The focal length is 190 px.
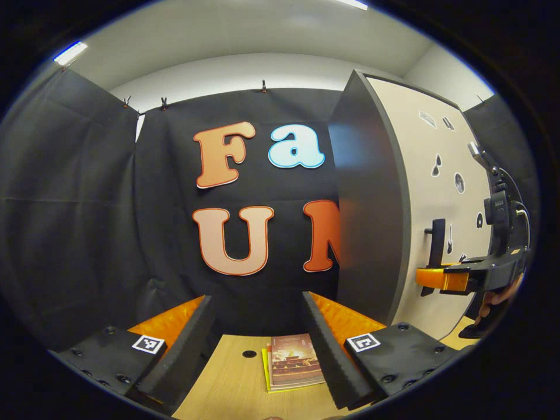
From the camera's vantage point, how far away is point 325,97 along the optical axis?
75.3 centimetres

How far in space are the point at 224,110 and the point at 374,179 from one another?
74.6 centimetres

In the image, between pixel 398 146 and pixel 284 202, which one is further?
pixel 284 202

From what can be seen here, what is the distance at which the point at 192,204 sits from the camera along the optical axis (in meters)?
0.673

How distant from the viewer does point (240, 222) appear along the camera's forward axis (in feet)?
2.180

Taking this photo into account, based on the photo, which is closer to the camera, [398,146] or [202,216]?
[398,146]

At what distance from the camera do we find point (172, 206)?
675mm

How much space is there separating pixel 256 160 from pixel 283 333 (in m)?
0.880

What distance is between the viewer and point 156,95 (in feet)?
2.644

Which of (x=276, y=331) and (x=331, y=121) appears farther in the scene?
(x=276, y=331)

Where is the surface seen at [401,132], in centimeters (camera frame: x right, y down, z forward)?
(22.0, -15.2, 24.9)

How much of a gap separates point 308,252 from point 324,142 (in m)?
0.491

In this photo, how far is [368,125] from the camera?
30.9cm

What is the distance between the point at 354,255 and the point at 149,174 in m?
0.851

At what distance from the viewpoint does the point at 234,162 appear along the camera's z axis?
2.257ft

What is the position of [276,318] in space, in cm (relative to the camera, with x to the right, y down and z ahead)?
(0.0, 54.0, 68.9)

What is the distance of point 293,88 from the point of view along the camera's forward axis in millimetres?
765

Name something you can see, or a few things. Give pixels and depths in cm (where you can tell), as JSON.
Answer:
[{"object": "stacked books", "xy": [295, 358]}, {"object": "cabinet", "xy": [368, 221], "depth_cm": 37.5}, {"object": "light wooden table", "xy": [234, 379]}]
